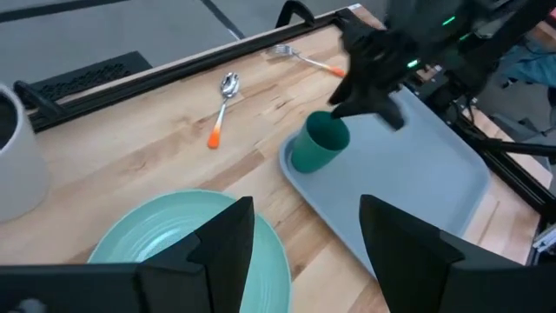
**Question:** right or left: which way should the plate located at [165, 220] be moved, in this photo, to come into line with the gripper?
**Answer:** Right.

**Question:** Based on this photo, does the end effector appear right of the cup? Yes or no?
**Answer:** No.

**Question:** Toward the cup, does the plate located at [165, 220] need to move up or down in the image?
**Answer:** Up.

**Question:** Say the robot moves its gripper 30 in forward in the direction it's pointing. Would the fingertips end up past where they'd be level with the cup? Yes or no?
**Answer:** Yes.

